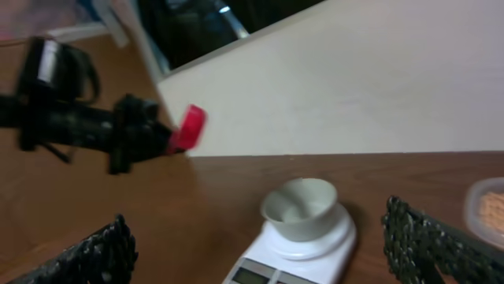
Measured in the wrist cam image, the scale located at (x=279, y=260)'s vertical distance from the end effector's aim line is 25.7 centimetres down.
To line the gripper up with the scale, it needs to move 4.4 centimetres right.
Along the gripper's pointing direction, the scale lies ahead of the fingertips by 20.7 centimetres.
